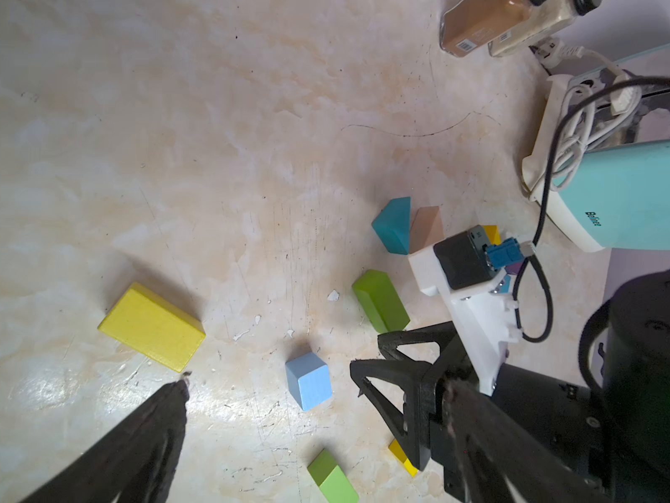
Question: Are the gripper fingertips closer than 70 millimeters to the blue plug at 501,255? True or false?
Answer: False

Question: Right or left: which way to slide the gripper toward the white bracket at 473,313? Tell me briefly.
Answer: Hmm, right.

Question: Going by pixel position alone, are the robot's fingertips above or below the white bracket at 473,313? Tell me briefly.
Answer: The robot's fingertips appear below the white bracket at 473,313 in the camera image.

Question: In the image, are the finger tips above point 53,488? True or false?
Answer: True.

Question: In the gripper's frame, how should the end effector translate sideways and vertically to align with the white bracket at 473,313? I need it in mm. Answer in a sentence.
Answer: Move 102 millimeters to the right and 30 millimeters down.

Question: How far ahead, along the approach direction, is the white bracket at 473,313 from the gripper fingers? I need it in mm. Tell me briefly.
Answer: Something like 77 millimeters.

